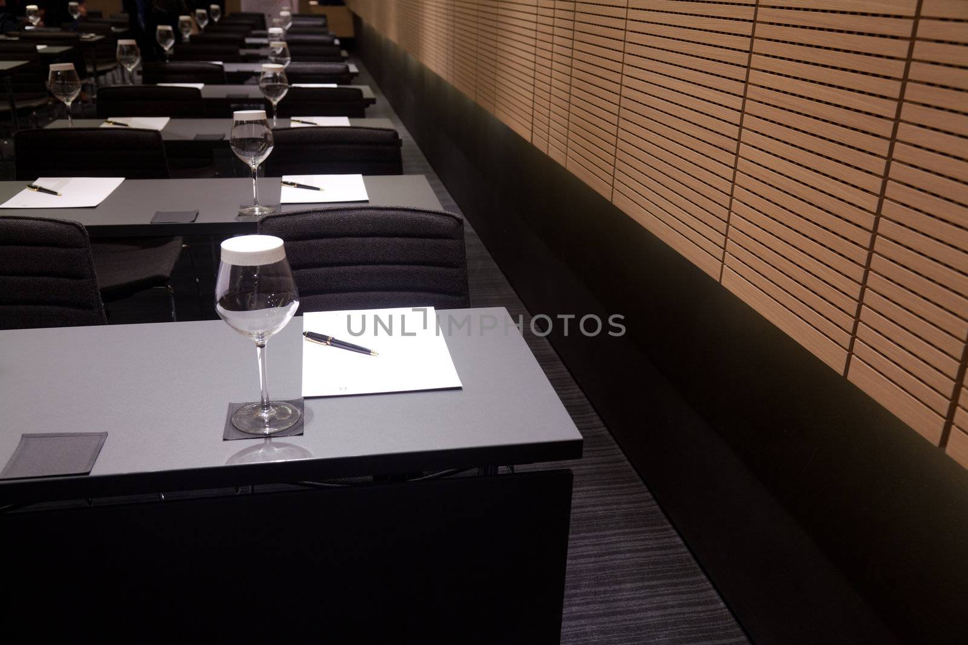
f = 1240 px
camera range to the wine glass seen at column 258, row 316: 1.43 meters.
the black coaster seen at column 245, row 435 range from camera: 1.47 meters.
the black pen seen at column 336, row 343 depth estimate: 1.68 meters.
3D dist the spot at column 910, row 266 to the white paper seen at column 393, row 348: 0.67 meters.
Euclidean the black coaster seen at column 245, row 435–the black pen seen at column 336, row 343: 0.25 meters.
the white paper seen at column 393, row 348 depth estimate: 1.69 meters.
